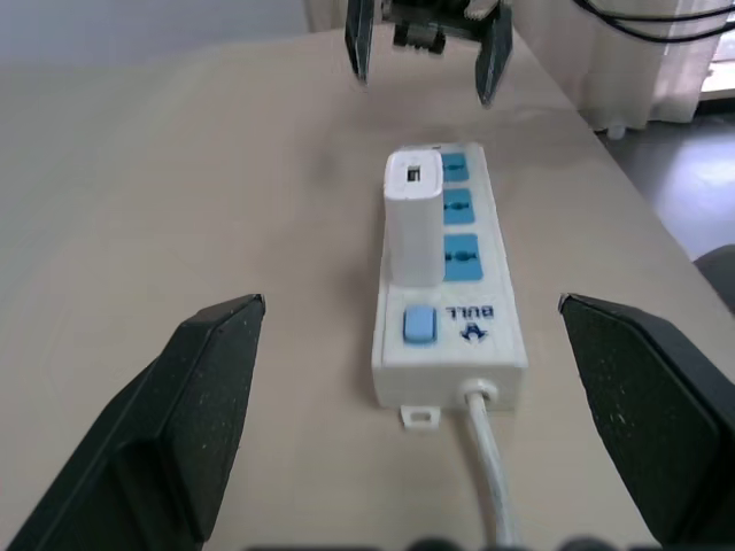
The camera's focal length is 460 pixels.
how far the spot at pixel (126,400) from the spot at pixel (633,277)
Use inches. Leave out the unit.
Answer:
9.4
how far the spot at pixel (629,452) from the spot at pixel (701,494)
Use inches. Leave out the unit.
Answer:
0.7
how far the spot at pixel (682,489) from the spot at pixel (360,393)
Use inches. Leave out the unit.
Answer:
5.6
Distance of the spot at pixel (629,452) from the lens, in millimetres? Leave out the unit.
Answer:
76
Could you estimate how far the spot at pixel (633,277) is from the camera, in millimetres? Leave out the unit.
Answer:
230
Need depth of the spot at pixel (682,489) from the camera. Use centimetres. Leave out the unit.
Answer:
6.3
